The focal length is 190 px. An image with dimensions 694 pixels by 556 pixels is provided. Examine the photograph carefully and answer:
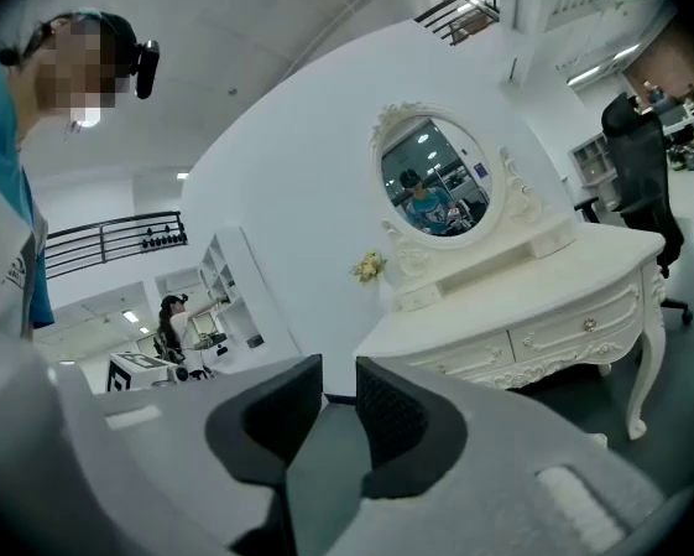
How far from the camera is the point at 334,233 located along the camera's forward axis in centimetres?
102.8

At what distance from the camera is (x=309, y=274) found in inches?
48.09

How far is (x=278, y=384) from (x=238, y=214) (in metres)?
1.843

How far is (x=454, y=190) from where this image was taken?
68.2 cm

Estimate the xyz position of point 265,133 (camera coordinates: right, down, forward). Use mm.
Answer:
(-595, -1067, 1088)

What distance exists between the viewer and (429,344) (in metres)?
0.476

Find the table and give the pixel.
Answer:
[536,302]

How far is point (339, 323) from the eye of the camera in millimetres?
1200

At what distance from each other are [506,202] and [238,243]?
72.57 inches

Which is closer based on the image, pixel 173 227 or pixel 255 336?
pixel 255 336

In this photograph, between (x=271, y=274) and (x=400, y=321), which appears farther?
(x=271, y=274)

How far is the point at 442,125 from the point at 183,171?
5119 mm

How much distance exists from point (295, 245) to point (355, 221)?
0.494 m

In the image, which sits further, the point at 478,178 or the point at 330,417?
the point at 330,417

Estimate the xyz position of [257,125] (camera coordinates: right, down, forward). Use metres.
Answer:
(-0.684, -1.183, 1.108)

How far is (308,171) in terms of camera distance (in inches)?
39.43

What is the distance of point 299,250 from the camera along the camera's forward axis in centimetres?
121.4

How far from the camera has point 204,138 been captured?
122.24 inches
